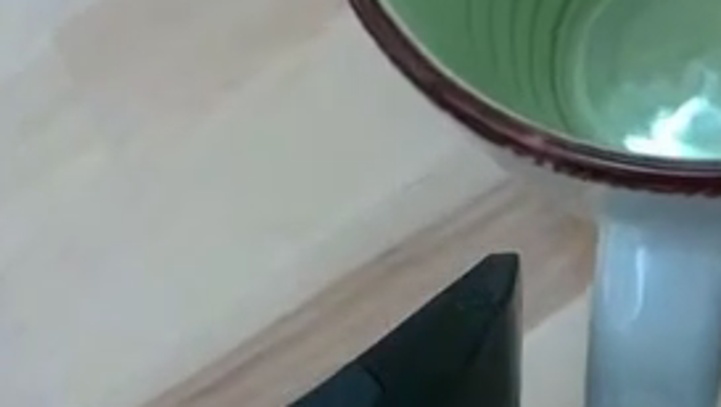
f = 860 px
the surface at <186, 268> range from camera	20.1 centimeters
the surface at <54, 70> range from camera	22.2 centimeters
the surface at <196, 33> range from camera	21.1 centimeters
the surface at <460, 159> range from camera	18.4 centimeters
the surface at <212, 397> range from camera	19.4 centimeters
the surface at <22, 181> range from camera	21.9 centimeters
